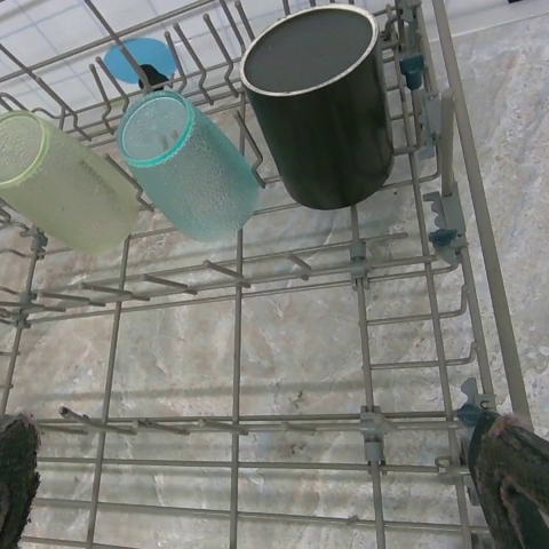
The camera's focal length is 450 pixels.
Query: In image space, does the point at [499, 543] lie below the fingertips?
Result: Yes.
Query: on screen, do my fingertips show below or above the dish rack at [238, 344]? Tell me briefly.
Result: In the image, the fingertips are below the dish rack at [238, 344].
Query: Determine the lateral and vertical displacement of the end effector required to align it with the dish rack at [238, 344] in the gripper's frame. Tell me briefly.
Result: Shift 0.3 in to the left and 5.2 in down.
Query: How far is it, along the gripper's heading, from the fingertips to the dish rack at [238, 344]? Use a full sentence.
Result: The along-axis distance from the fingertips to the dish rack at [238, 344] works out to 8.8 in.
